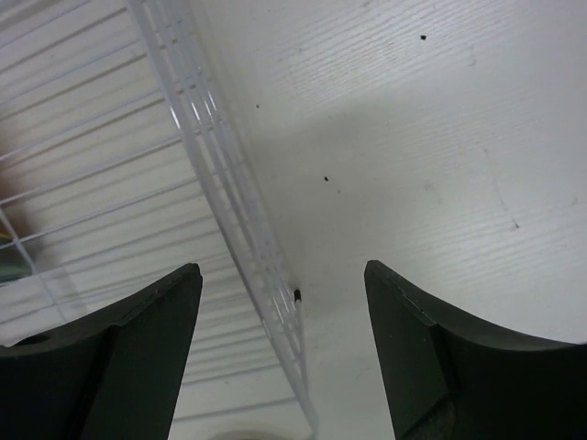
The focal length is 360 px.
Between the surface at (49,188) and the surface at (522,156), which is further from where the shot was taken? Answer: The surface at (49,188)
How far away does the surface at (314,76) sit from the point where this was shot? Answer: 23.2 cm
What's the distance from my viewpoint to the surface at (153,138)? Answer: 25.8 cm
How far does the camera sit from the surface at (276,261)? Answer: 27.8 cm
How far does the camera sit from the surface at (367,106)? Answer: 23.4 cm
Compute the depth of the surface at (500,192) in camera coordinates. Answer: 24.0 cm
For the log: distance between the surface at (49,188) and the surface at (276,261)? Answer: 18.7 cm
